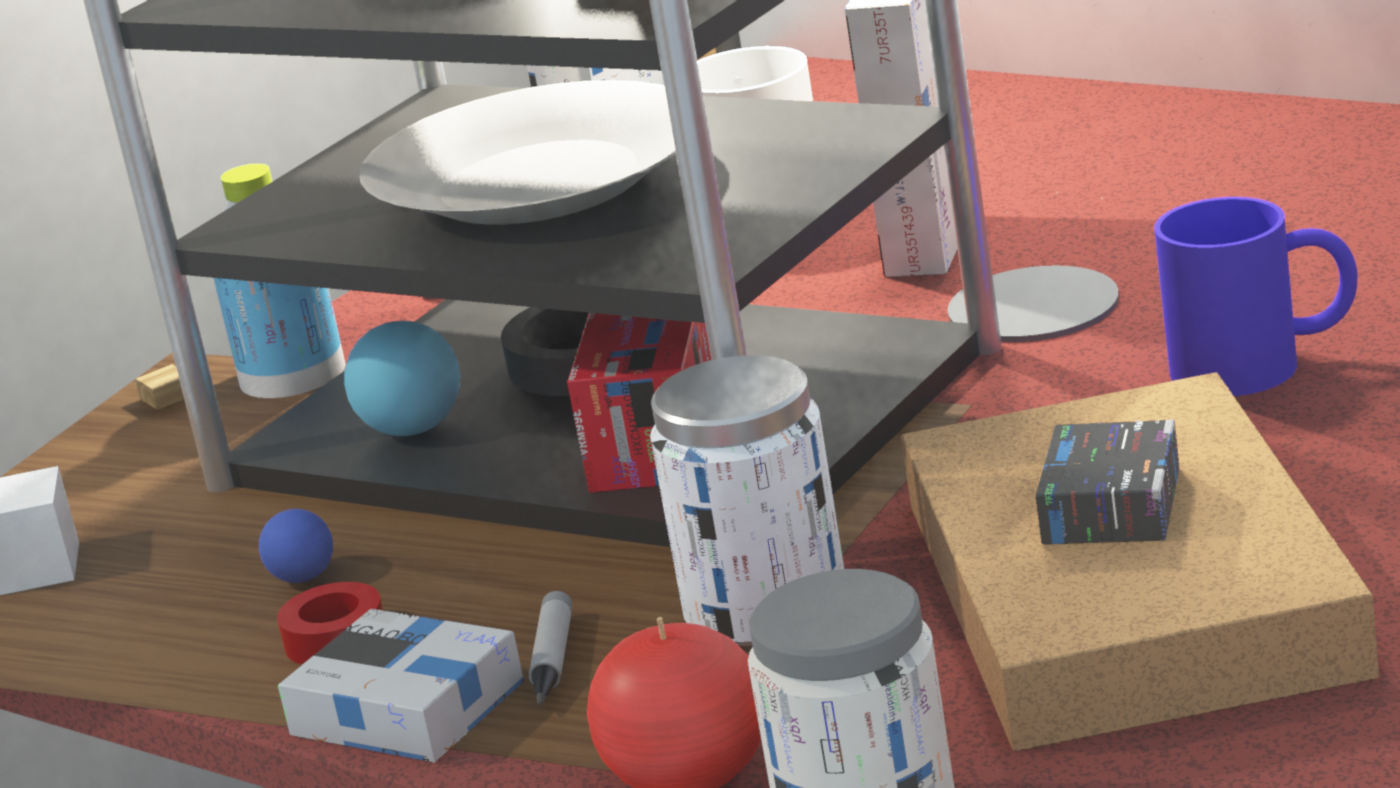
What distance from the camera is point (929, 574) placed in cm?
153.6

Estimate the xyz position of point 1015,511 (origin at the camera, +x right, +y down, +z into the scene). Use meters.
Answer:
(0.155, 0.058, 1.487)

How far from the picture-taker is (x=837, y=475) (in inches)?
64.42

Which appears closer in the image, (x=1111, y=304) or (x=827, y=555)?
(x=827, y=555)

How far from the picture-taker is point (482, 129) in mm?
1768

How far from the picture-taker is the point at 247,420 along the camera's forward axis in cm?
185.3

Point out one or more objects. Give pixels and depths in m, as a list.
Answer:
- mug [1239, 291]: 1.639 m
- block [160, 387]: 1.886 m

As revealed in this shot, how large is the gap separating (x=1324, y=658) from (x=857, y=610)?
23.5cm

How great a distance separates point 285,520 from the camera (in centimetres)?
162.3

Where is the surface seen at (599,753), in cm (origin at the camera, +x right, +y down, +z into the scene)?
(-4.5, 16.3, 137.2)

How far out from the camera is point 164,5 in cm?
166.6

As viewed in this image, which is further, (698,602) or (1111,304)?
(1111,304)

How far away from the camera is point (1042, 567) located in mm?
1431

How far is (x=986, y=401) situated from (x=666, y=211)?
0.720 ft

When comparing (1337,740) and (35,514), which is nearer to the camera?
(1337,740)

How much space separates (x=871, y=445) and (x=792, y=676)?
0.416 metres

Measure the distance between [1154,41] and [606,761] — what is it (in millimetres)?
934

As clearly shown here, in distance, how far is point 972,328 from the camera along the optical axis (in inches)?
69.40
